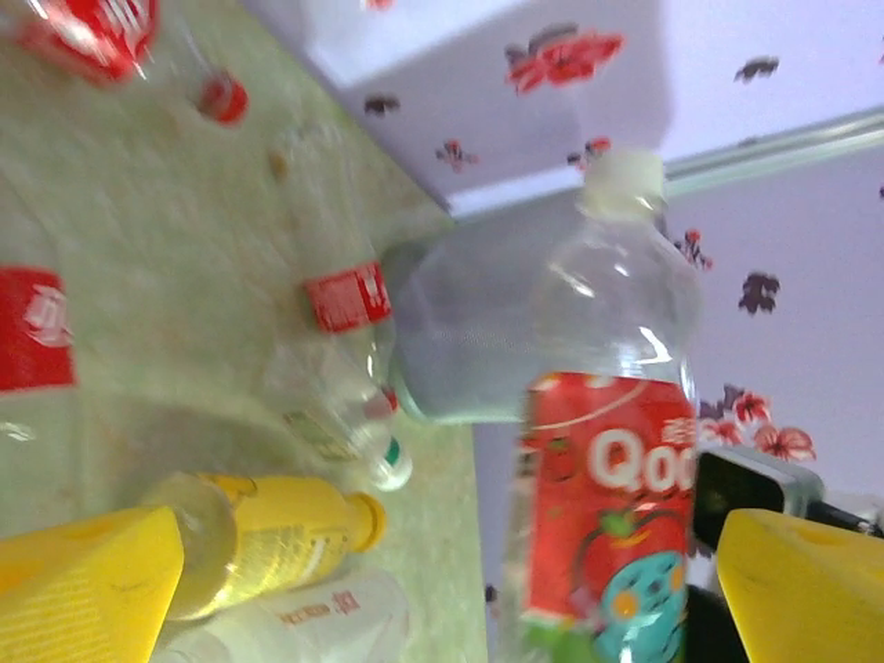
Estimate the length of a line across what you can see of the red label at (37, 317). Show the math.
True size ~ 4.4 cm
Endpoints: (37, 270), (37, 387)
Apparent size = 387 - 270 = 117 px
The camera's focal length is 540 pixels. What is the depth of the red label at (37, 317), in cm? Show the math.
Distance = focal length * true size / apparent size = 540 * 4.4 / 117 = 20.3 cm
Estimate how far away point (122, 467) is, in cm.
28.2
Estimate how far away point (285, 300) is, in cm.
42.7
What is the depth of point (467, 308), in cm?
56.2
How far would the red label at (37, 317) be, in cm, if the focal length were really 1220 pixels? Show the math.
Distance = focal length * true size / apparent size = 1220 * 4.4 / 117 = 45.9 cm
